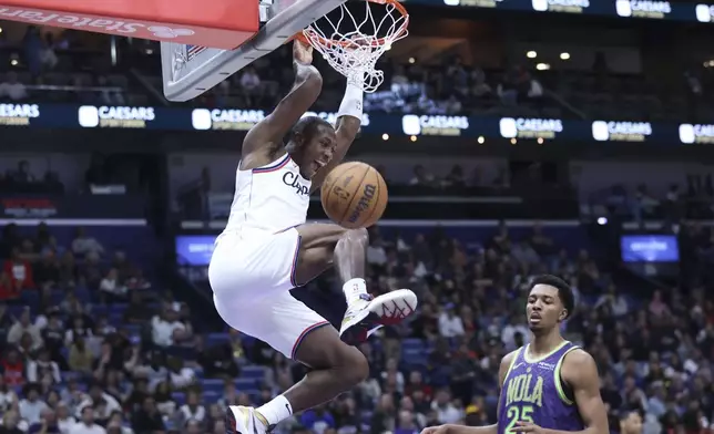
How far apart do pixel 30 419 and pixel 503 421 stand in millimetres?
8107

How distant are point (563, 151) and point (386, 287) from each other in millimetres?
7663

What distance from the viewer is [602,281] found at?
21547 millimetres

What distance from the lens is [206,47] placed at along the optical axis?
648cm

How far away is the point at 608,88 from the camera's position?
21422 millimetres

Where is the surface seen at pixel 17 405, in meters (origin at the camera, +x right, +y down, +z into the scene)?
(-3.65, 2.03, 12.97)

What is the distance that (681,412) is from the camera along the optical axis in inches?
652

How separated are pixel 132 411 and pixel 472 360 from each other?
4.95m

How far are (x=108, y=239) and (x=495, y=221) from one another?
717 cm

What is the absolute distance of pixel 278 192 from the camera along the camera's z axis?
6457mm

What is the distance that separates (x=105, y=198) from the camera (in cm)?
1997

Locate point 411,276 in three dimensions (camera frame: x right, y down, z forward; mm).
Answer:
(842, 910, 18500)

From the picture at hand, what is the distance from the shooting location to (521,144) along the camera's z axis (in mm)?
23438

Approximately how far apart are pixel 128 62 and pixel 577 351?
13.2 metres

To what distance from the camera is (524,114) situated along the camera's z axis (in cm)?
1977

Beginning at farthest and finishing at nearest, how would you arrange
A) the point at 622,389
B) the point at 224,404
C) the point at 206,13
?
the point at 622,389 > the point at 224,404 > the point at 206,13

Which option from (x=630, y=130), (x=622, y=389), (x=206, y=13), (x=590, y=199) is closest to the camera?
(x=206, y=13)

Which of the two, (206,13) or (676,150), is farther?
(676,150)

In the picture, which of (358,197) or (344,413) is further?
(344,413)

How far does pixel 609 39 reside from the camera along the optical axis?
83.9ft

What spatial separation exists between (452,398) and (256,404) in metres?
2.64

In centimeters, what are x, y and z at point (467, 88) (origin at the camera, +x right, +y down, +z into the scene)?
(184, -216, 2014)

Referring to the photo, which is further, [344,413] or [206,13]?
[344,413]
